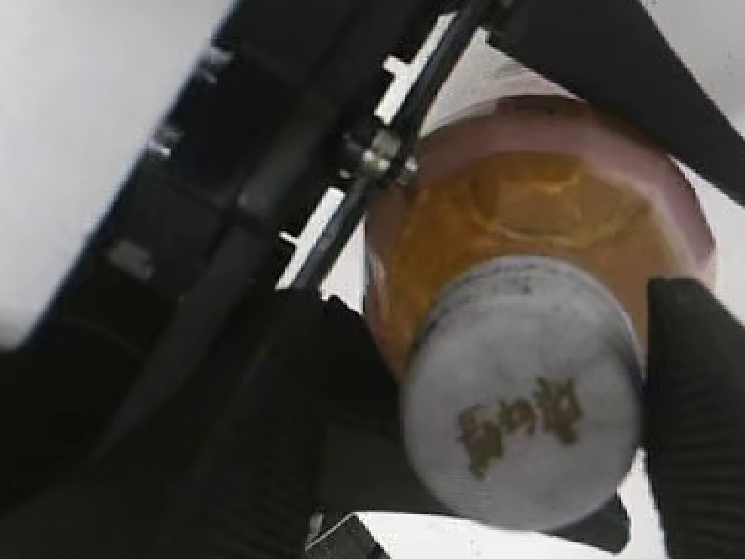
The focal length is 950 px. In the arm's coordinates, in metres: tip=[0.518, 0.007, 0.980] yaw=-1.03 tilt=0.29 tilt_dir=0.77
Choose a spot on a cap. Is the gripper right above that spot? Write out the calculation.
Cap: at (518, 396)
Spot straight below the gripper: (486, 355)
Error right in the picture ≈ 0.004 m
Error up in the picture ≈ 0.000 m
Picture right, in the arm's axes = (cos(yaw), sin(yaw)) = (cos(-1.03), sin(-1.03)) = (0.515, -0.857)
Picture up, in the arm's axes = (-sin(yaw), cos(yaw)) = (0.857, 0.515)
Move = error right × picture right + error up × picture up = 0.004 × (0.515, -0.857) + 0.000 × (0.857, 0.515) = (0.002, -0.003) m
New position = tip + move = (0.518, 0.007) + (0.002, -0.003) = (0.520, 0.004) m
Distance to move = √(0.002² + (-0.003)²) = 0.004 m
Lined up (within 0.02 m)? 0.004 < 0.02, so yes
